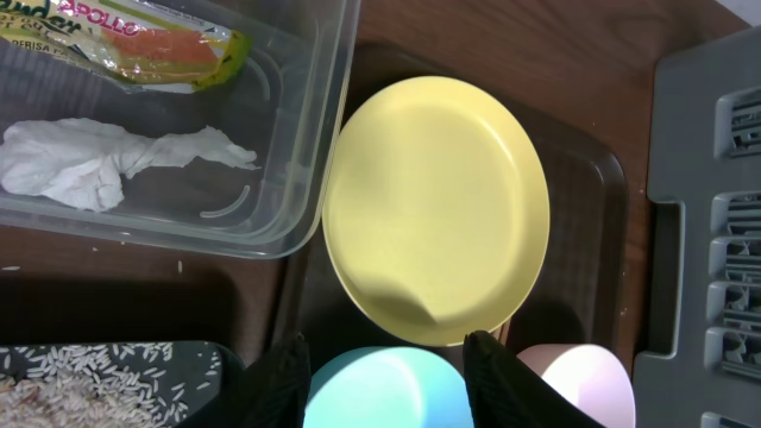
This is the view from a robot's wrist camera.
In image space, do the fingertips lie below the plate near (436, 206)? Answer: yes
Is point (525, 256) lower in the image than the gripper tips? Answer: no
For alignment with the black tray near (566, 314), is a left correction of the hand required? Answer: no
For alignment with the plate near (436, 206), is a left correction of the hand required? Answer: no
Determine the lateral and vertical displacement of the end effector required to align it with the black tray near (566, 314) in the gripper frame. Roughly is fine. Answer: 16 centimeters right and 16 centimeters down
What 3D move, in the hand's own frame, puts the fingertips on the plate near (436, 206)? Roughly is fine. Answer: 4 centimeters right, 5 centimeters down and 19 centimeters forward
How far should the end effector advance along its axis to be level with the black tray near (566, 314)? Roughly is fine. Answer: 19 centimeters
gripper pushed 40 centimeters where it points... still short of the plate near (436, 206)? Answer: no
